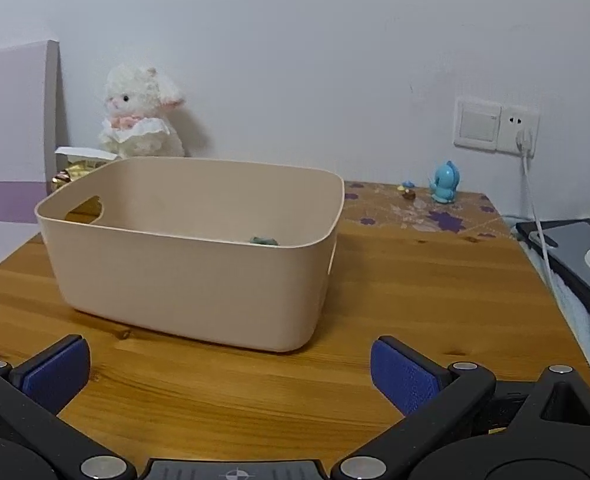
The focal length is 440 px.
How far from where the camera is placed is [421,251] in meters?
0.58

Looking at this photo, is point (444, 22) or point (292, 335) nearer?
point (292, 335)

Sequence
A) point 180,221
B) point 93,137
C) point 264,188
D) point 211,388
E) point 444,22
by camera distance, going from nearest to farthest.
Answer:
point 211,388, point 264,188, point 180,221, point 444,22, point 93,137

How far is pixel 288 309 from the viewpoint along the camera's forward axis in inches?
13.99

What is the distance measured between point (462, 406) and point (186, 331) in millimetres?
339

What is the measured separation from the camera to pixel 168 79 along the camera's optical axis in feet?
2.32

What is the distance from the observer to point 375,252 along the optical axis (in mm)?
579

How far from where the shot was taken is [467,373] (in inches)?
3.63

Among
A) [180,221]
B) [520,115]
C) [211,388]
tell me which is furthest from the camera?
[520,115]

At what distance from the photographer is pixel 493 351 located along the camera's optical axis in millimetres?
401

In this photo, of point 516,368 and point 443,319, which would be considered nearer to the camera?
point 516,368

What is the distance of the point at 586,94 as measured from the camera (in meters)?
0.69

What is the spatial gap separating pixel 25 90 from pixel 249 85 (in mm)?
462

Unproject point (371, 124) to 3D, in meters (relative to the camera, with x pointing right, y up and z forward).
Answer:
(0.142, 0.209, 0.776)

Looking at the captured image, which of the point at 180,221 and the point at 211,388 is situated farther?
the point at 180,221

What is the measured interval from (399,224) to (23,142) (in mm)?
738

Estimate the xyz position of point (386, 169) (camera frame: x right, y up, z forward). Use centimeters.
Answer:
(17.4, 13.1, 81.1)

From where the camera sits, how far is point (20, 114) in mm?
744

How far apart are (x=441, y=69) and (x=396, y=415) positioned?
2.019 feet

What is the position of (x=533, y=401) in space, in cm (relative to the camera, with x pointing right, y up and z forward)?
(4.9, -3.2, 7.5)

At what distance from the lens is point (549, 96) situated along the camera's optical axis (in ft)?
2.33

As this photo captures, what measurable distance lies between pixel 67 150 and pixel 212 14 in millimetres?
353

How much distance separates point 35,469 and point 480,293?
1.695 feet
